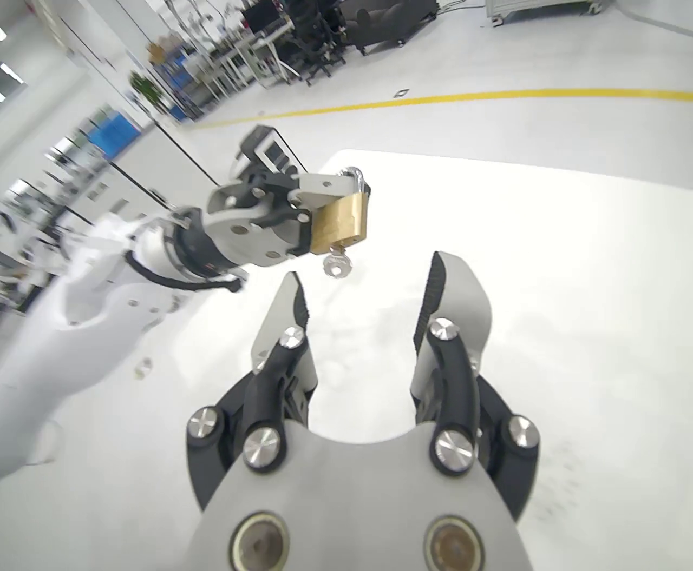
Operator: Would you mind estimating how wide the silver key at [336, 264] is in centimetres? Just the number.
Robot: 2.2
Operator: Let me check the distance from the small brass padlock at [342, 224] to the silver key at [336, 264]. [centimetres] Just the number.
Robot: 3.4
